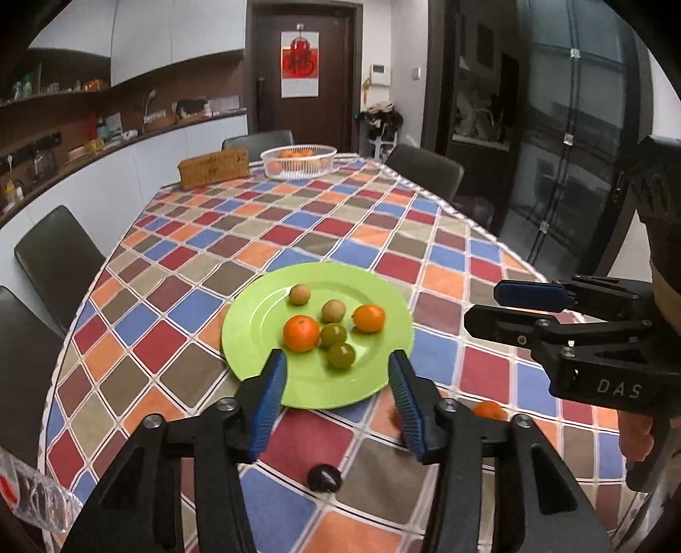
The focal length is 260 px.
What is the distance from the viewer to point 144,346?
0.892 ft

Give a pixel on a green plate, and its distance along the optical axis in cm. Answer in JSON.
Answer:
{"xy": [375, 383], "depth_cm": 23.3}

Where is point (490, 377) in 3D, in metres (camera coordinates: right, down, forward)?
(0.175, 0.101, 0.251)

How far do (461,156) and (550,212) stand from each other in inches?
44.52

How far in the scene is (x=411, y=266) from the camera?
0.41m

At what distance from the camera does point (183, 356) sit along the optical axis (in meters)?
0.27

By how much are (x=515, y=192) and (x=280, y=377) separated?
5.132 ft

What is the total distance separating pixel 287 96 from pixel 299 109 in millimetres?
170

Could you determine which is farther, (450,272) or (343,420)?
(450,272)

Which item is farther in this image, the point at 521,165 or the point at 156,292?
the point at 521,165

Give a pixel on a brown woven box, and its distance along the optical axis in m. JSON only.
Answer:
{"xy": [214, 167], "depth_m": 0.751}

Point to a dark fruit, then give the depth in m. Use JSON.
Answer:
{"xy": [324, 479], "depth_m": 0.162}

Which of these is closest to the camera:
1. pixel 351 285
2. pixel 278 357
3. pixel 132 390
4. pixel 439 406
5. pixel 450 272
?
pixel 439 406

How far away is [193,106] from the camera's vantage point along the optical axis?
54.08 inches

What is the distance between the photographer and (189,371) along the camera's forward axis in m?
0.25

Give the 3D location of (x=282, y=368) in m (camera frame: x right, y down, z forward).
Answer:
(-0.026, 0.038, 0.119)

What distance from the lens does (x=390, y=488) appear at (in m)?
0.17

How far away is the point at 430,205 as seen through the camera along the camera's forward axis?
0.63 m

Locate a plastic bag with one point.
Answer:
(30, 494)

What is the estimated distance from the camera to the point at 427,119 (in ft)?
5.04

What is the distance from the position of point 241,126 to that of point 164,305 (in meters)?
1.70
